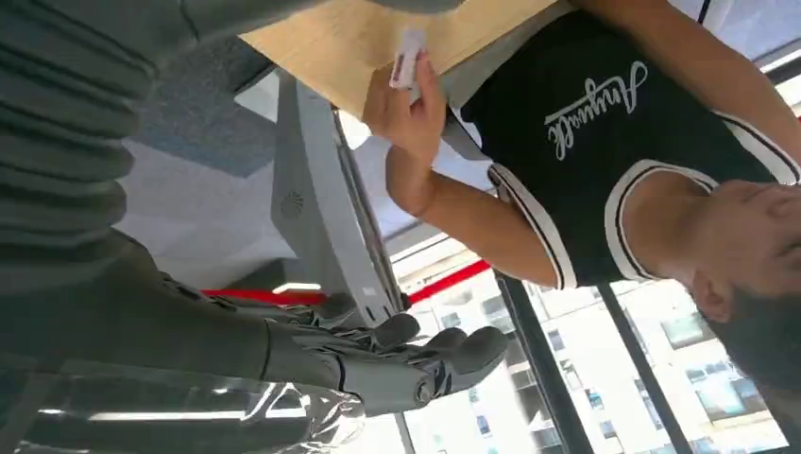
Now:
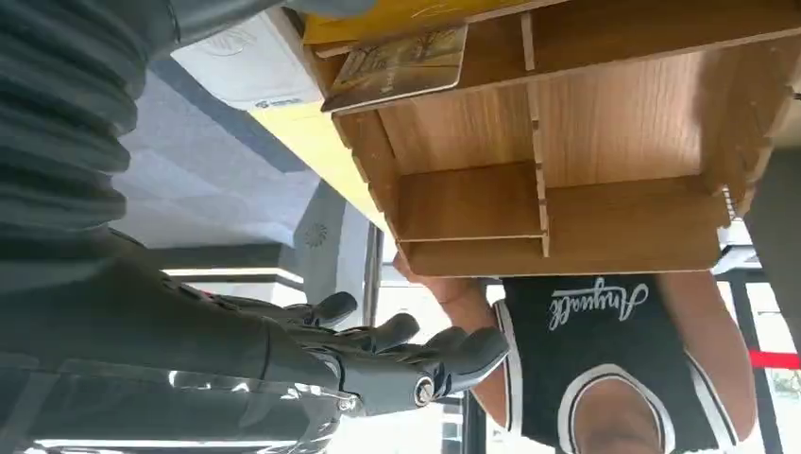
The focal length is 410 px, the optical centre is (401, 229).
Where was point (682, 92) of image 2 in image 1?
out of view
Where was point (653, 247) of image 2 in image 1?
out of view
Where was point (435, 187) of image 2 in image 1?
out of view
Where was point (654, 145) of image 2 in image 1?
out of view
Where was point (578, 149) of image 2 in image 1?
out of view
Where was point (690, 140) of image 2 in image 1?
out of view
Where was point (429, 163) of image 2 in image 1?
out of view
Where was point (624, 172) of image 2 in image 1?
out of view
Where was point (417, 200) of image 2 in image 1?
out of view
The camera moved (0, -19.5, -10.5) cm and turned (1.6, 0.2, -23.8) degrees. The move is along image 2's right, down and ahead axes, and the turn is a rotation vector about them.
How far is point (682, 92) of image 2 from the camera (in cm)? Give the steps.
In image 1: out of view, so can't triangulate
Depth by eye: about 22.0 cm
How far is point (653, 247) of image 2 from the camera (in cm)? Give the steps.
In image 1: out of view, so can't triangulate
Depth by eye: about 25.1 cm
